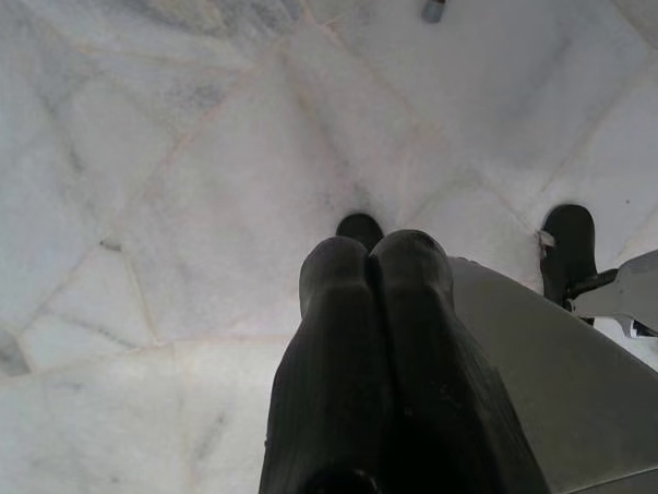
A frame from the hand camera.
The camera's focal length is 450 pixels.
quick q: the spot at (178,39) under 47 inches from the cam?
Yes.
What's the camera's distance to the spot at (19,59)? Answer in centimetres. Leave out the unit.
58.2
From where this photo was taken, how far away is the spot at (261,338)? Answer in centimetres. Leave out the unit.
61.5
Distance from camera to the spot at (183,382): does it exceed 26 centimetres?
Yes.
